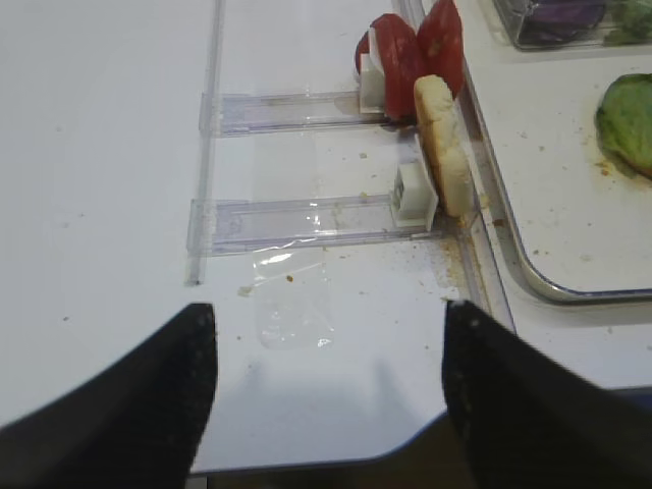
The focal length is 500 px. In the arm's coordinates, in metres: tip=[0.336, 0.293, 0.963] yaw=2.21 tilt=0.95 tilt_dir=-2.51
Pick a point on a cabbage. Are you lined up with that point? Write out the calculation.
Cabbage: at (623, 117)
Where the gripper would land if lowered vertically: (323, 446)
Error right in the picture ≈ 0.189 m
Error up in the picture ≈ 0.182 m
Picture right, in the arm's axes = (cos(yaw), sin(yaw)) = (cos(2.21), sin(2.21)) = (-0.597, 0.803)
Picture up, in the arm's axes = (-sin(yaw), cos(yaw)) = (-0.803, -0.597)
Move = error right × picture right + error up × picture up = 0.189 × (-0.597, 0.803) + 0.182 × (-0.803, -0.597) = (-0.259, 0.043) m
New position = tip + move = (0.336, 0.293) + (-0.259, 0.043) = (0.077, 0.336) m
Length of the move = √((-0.259)² + 0.043²) = 0.263 m
Lined up (within 0.02 m)? 0.263 ≥ 0.02, so no
